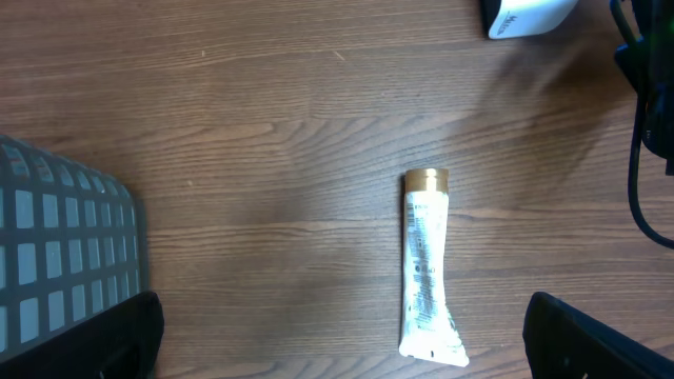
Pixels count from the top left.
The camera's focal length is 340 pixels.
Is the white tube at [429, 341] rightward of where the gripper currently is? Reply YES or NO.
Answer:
YES
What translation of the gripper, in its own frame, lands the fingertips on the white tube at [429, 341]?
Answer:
97 millimeters to the right, 232 millimeters down, 185 millimeters forward
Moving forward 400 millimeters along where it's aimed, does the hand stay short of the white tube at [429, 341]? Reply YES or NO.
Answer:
NO
